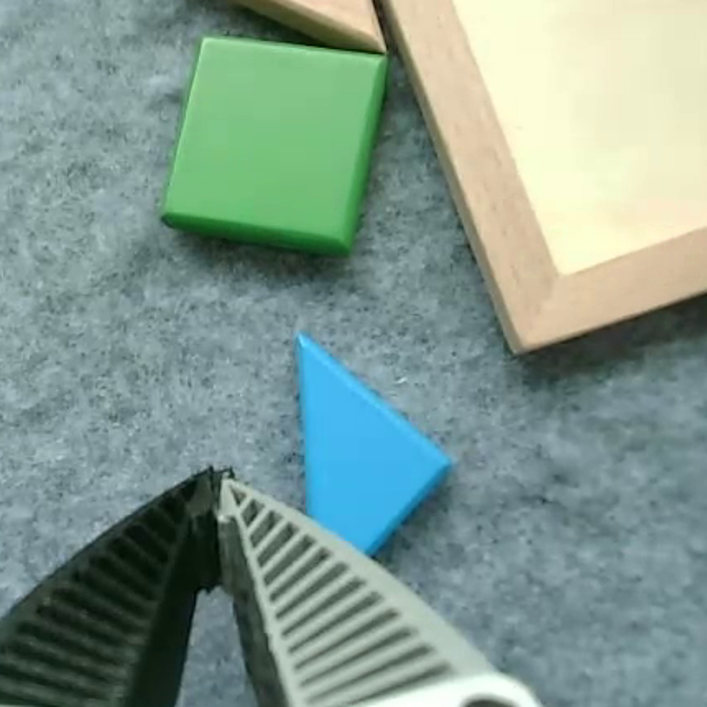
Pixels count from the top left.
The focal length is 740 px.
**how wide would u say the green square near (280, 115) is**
0.034 m

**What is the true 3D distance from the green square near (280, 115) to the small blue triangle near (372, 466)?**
0.064 m

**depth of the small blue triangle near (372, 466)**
0.125 m

